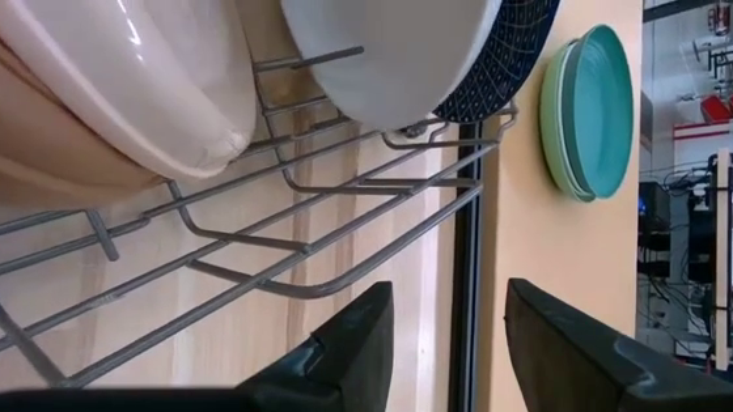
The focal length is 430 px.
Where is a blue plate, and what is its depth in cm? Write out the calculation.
Location: (597, 97)
Endpoints: (597, 26), (597, 196)
Apparent span = 196 - 26 = 170 px
Actual span ≈ 24.9 cm
Depth = focal length × actual span / apparent span = 430 × 24.9 / 170 = 63.0 cm
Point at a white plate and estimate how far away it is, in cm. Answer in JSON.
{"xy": [85, 43], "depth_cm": 8.7}
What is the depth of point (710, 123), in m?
4.286
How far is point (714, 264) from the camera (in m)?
2.487
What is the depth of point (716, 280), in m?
2.439
